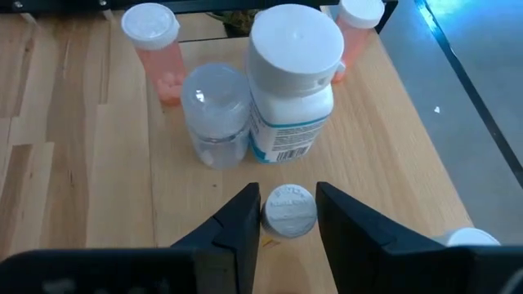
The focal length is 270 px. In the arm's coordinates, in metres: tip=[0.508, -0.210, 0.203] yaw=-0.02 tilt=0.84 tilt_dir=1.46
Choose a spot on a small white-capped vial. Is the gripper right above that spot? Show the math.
Small white-capped vial: pixel (288, 210)
Spot straight below the gripper: (292, 191)
Gap right in the picture ≈ -0.004 m
Gap up in the picture ≈ -0.012 m
Picture right, in the arm's axes = (cos(yaw), sin(yaw)) = (cos(-0.02), sin(-0.02)) = (1.000, -0.020)
Picture up, in the arm's axes = (-sin(yaw), cos(yaw)) = (0.020, 1.000)
Move = gap right × picture right + gap up × picture up = -0.004 × (1.000, -0.020) + (-0.012) × (0.020, 1.000) = (-0.004, -0.012) m
New position = tip + move = (0.508, -0.210) + (-0.004, -0.012) = (0.504, -0.222) m
Length of the move = √((-0.004)² + (-0.012)²) = 0.013 m
Lined up (within 0.02 m)? 0.013 < 0.02, so yes
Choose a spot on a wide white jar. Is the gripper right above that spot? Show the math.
Wide white jar: pixel (292, 82)
Spot straight below the gripper: (292, 191)
Gap right in the picture ≈ -0.003 m
Gap up in the picture ≈ 0.037 m
Picture right, in the arm's axes = (cos(yaw), sin(yaw)) = (cos(-0.02), sin(-0.02)) = (1.000, -0.020)
Picture up, in the arm's axes = (-sin(yaw), cos(yaw)) = (0.020, 1.000)
Move = gap right × picture right + gap up × picture up = -0.003 × (1.000, -0.020) + 0.037 × (0.020, 1.000) = (-0.002, 0.037) m
New position = tip + move = (0.508, -0.210) + (-0.002, 0.037) = (0.506, -0.173) m
Length of the move = √((-0.002)² + 0.037²) = 0.037 m
Lined up (within 0.02 m)? 0.037 ≥ 0.02, so no
